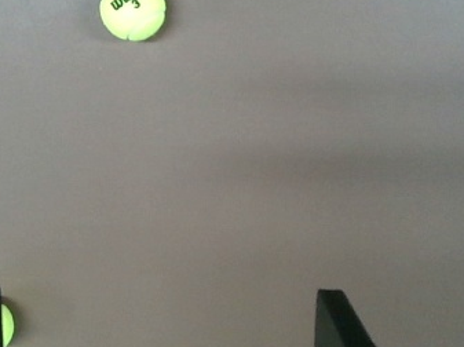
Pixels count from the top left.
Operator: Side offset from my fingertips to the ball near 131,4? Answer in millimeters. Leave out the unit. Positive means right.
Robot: -52
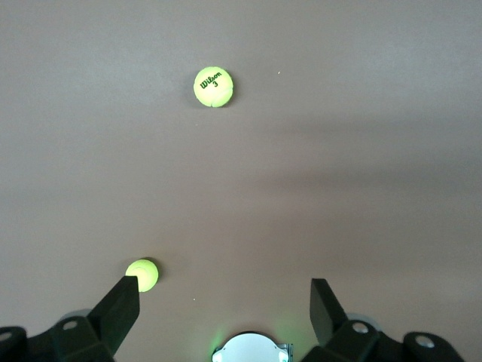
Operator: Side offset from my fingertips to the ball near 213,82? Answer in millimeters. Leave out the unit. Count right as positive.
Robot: -40
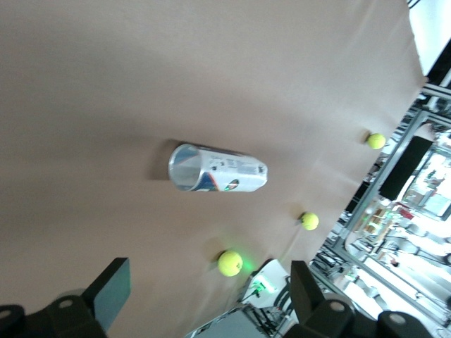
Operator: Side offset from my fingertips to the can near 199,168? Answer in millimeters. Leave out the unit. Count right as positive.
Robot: -33
